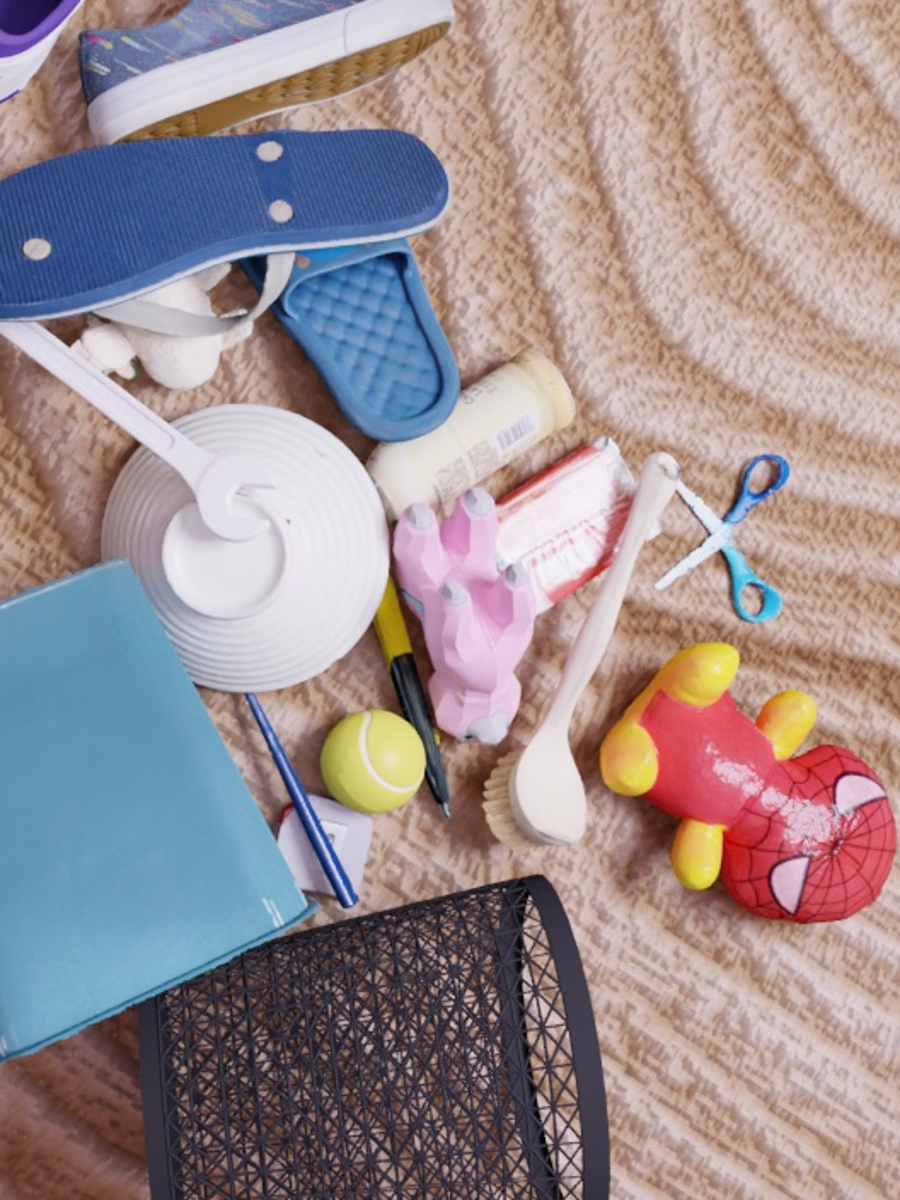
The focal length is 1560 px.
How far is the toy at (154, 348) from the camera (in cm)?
94.0
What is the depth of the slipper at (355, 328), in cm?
95.4
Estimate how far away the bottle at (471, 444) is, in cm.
99.1
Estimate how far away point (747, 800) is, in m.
0.99
